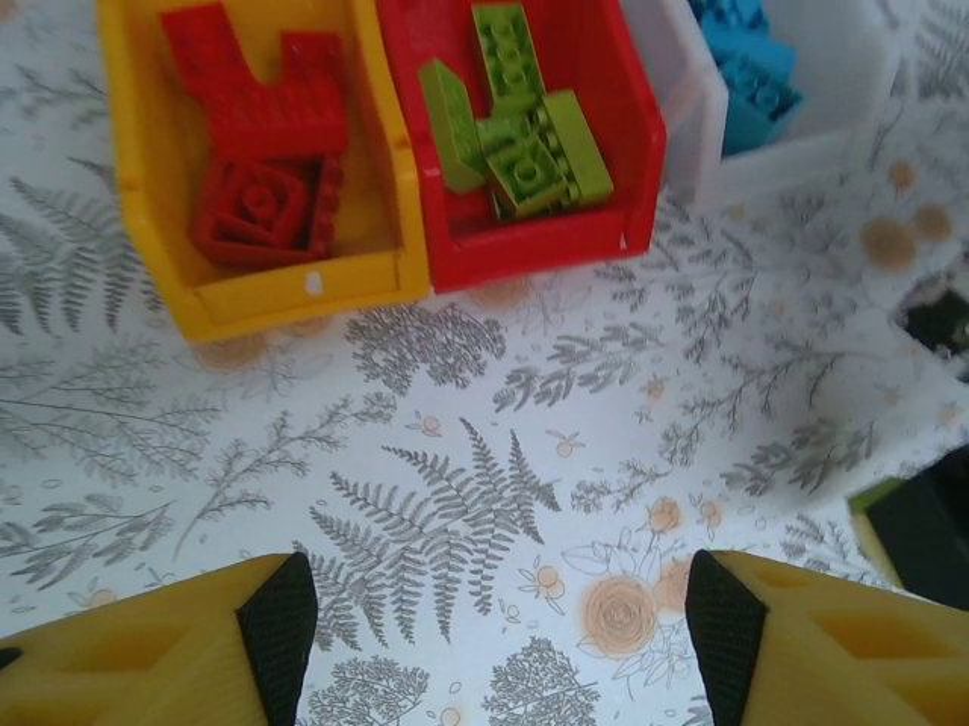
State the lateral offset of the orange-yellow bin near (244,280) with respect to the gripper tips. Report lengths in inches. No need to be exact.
Left by 5 inches.
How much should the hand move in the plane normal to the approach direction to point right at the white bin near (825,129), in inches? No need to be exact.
Right by 8 inches; up by 2 inches.
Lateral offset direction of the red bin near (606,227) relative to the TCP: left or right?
Right.
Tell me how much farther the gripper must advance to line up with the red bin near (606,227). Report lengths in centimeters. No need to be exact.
About 24 centimeters.
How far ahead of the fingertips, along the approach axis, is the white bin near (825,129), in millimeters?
About 319 millimeters.
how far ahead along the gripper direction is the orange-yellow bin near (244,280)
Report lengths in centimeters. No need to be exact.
About 19 centimeters.
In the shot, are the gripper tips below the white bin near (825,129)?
Yes.
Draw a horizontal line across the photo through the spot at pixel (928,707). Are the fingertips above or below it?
Above.
